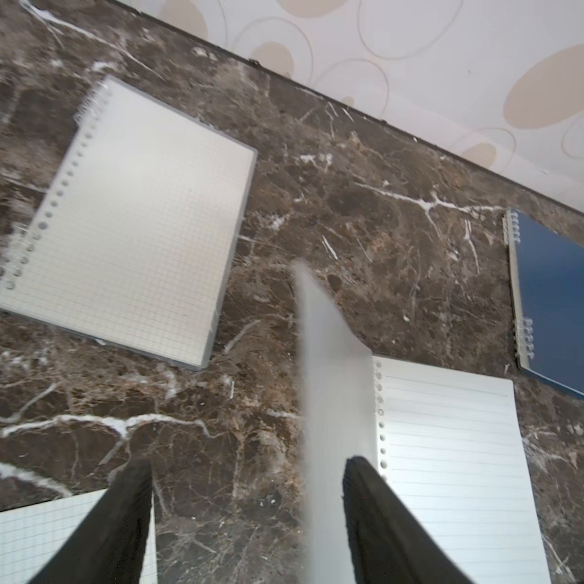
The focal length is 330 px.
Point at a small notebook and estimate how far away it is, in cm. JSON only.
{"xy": [115, 268], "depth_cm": 25.3}
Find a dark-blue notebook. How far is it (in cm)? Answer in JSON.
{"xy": [562, 347], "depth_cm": 38.9}
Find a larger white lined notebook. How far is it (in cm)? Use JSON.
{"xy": [426, 420], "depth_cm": 30.5}
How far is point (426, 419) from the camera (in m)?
0.306
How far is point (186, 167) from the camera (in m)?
0.305
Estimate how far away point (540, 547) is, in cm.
30.3
